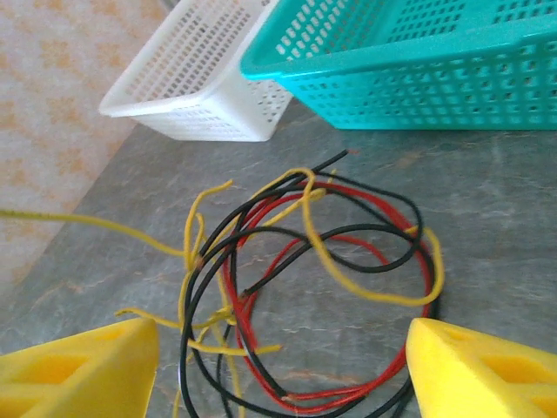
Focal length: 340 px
From where the picture was taken, the point at [48, 200] is about 62 cm away.
The point at [318, 300] sits 25 cm from the camera.
Taking the point at [319, 333] as the reference, the point at [114, 94] is farther away by 21 cm.
When the point at [166, 219] and the point at [317, 230] are compared by camera distance, the farther is the point at [166, 219].
The estimated distance from the point at [114, 94] to the point at [48, 200] is 31 cm.
The range from the camera to the point at [374, 128] is 30 cm.
Between the point at [374, 128] and the point at [318, 300], the distance is 15 cm.
